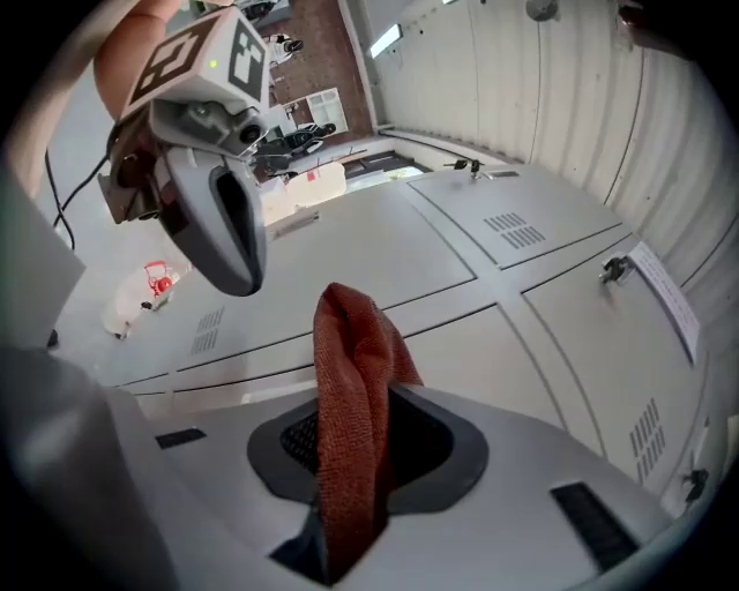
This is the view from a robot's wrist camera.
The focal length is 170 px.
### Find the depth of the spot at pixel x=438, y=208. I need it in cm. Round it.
Roughly 24 cm.

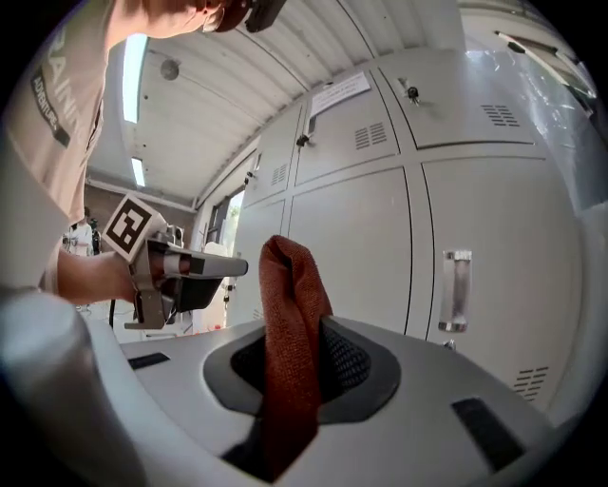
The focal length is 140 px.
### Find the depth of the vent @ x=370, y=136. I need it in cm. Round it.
Roughly 25 cm.

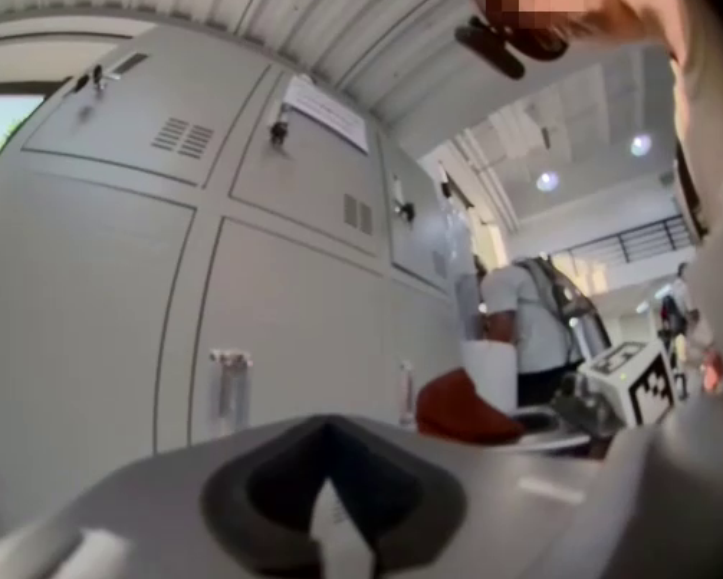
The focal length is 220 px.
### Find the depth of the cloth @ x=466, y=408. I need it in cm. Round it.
Roughly 14 cm.

